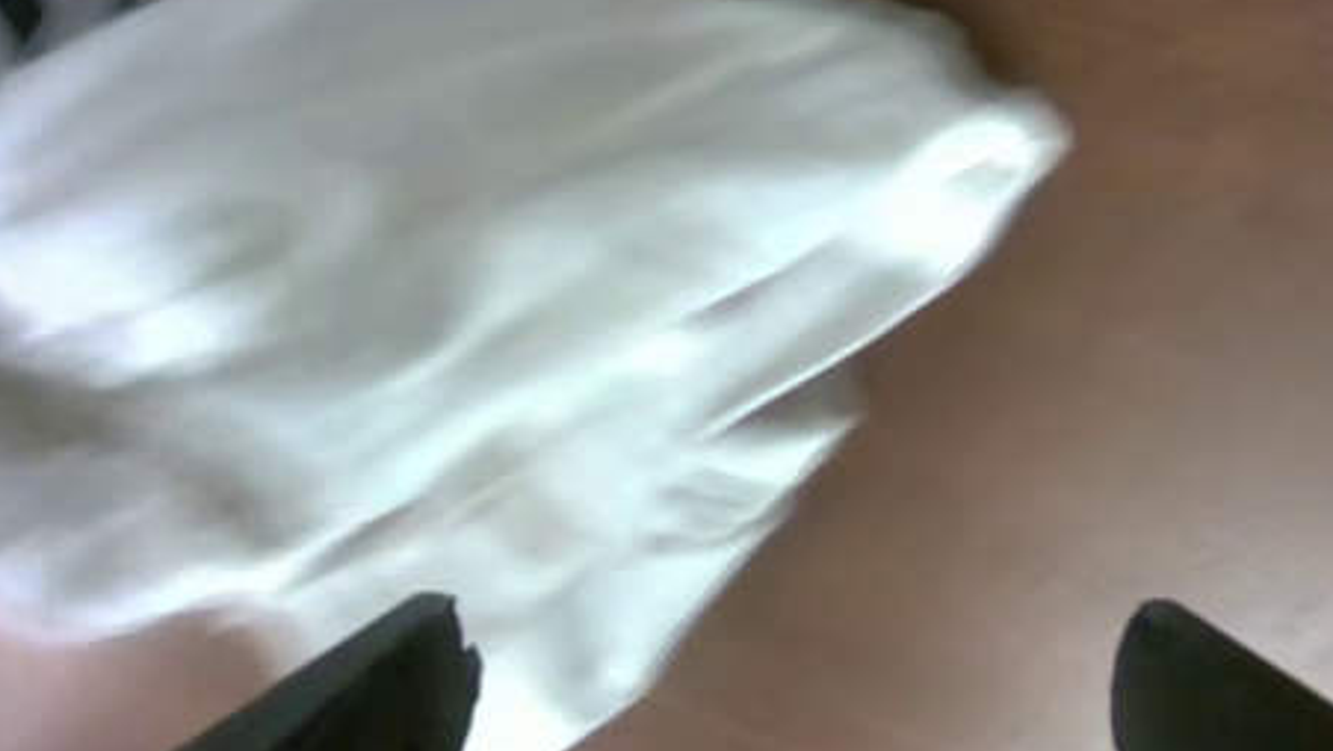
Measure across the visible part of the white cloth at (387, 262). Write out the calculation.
Actual size ≈ 17.2 cm
Edges: (90, 33), (754, 546)
Apparent size = √((754 − 90)² + (546 − 33)²) = 839 px
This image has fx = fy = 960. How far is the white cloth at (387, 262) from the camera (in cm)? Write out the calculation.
Depth = focal length × actual size / apparent size = 960 × 17.2 / 839 = 19.7 cm
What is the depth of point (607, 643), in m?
0.23
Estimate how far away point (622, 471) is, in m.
0.21
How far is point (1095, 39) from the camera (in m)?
0.19
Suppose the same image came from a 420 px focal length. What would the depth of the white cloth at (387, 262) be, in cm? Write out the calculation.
Depth = focal length × actual size / apparent size = 420 × 17.2 / 839 = 8.6 cm
